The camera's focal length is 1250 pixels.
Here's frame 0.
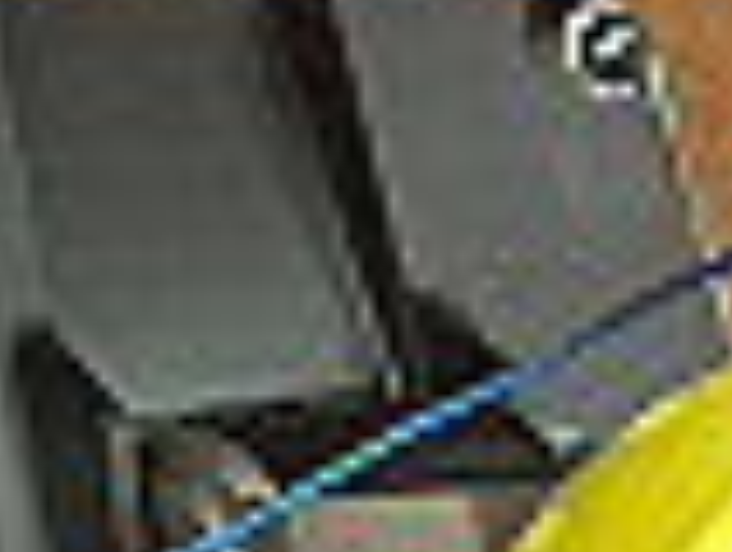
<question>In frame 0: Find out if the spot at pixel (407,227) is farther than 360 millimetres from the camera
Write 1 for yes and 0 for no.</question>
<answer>1</answer>
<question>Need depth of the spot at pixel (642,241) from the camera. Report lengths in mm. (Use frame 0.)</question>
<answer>739 millimetres</answer>
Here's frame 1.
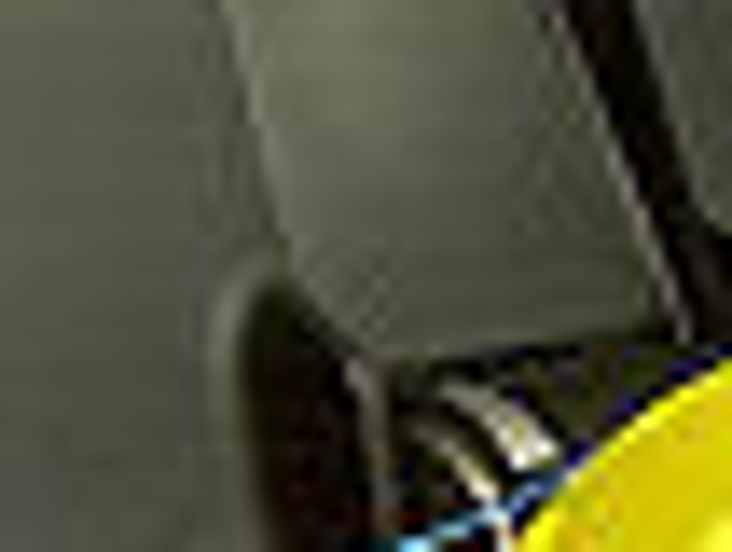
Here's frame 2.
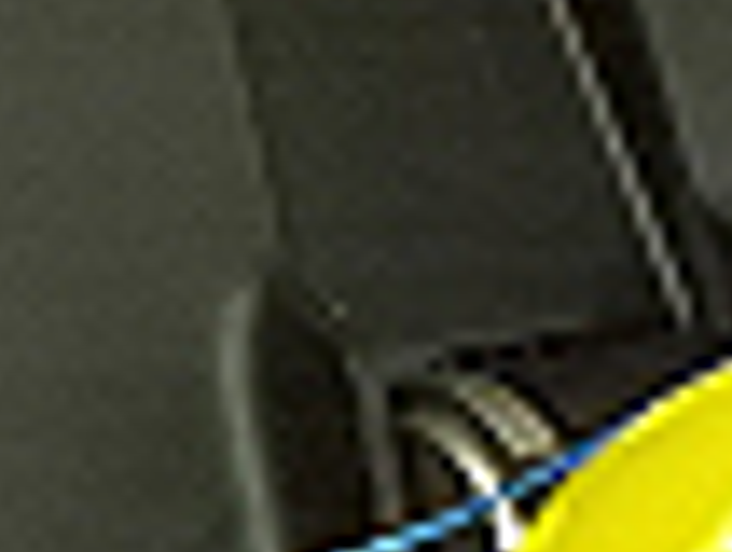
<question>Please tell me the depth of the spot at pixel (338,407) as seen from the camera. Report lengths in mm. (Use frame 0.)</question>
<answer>597 millimetres</answer>
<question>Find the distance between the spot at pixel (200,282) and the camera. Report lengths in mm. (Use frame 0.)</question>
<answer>593 millimetres</answer>
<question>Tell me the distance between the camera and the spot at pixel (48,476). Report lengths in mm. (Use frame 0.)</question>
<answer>448 millimetres</answer>
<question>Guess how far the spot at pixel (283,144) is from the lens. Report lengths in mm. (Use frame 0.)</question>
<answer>659 millimetres</answer>
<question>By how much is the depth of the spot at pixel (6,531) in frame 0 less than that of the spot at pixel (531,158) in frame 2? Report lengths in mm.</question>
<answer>128 millimetres</answer>
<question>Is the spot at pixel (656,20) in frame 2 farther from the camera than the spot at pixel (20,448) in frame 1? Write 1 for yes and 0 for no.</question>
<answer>1</answer>
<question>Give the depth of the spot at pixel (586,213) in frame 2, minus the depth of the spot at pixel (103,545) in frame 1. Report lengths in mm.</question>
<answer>168 millimetres</answer>
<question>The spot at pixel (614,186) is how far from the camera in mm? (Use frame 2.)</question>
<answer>576 millimetres</answer>
